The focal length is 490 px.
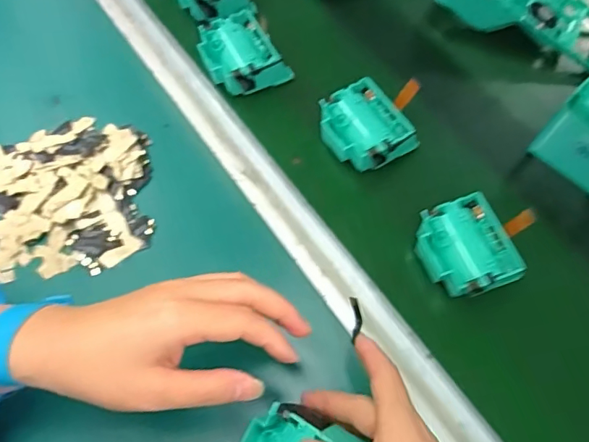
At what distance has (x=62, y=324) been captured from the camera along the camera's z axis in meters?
0.289

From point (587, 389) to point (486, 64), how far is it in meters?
0.338

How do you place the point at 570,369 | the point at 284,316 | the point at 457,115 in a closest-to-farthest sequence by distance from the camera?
the point at 284,316, the point at 570,369, the point at 457,115

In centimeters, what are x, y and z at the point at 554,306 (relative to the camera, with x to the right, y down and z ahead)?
(22.1, 7.3, 42.0)

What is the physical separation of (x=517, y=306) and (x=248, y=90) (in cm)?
32.1

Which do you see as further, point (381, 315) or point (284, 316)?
point (381, 315)

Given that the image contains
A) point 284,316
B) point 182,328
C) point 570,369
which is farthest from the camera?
point 570,369

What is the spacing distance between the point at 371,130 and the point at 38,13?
20.62 inches

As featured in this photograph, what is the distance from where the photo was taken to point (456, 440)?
360 mm

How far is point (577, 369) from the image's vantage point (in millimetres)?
404

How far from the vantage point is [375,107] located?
457 mm

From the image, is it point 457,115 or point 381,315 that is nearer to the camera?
point 381,315

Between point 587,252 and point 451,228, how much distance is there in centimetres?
13.9

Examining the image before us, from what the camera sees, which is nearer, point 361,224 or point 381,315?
point 381,315

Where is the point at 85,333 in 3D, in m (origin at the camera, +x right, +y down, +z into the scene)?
(-0.119, 0.064, 0.281)

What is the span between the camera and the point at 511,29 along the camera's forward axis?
545mm

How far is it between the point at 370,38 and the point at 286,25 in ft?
0.333

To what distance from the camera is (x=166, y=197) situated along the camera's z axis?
453 millimetres

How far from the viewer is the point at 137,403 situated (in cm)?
27.7

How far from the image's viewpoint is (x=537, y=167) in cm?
47.9

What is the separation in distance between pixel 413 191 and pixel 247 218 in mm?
159

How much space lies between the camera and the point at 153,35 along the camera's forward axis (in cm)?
53.0

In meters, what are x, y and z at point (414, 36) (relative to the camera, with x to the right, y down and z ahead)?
(0.134, -0.205, 0.549)
